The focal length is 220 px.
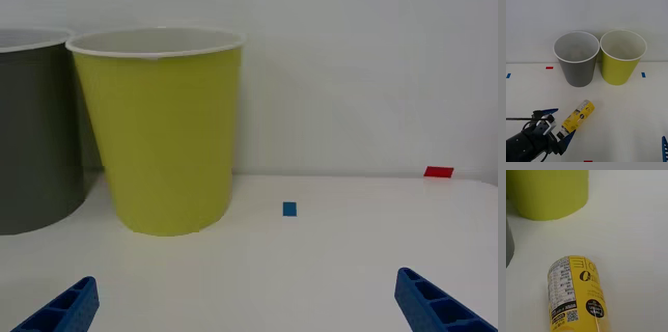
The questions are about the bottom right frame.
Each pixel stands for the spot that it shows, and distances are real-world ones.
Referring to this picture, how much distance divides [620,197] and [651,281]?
229 millimetres

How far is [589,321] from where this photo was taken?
198mm

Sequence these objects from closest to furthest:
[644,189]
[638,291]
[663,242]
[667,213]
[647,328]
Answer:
[647,328] < [638,291] < [663,242] < [667,213] < [644,189]

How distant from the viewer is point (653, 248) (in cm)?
33.7

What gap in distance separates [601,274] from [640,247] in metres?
0.077

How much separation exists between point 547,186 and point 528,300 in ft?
0.659

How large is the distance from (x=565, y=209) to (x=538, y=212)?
2.01 inches

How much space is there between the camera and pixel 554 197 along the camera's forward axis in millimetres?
410

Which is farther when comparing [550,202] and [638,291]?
[550,202]

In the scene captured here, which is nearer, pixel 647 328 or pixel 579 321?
pixel 579 321

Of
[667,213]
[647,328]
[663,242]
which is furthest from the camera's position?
[667,213]

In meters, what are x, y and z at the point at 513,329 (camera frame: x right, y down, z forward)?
(-0.092, 0.098, 0.258)

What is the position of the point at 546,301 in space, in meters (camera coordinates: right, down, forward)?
(-0.055, 0.067, 0.287)

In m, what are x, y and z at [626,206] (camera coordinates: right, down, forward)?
(0.072, -0.081, 0.440)

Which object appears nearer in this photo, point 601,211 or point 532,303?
point 532,303

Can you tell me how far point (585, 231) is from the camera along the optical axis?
397 mm

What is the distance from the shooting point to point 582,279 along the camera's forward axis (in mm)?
237

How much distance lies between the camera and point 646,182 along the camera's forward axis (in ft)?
1.635

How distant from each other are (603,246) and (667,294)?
0.127m

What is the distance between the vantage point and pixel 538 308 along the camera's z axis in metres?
0.279

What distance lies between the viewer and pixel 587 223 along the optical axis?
415 millimetres

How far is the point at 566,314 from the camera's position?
206 mm

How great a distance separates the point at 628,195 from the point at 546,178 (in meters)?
0.172
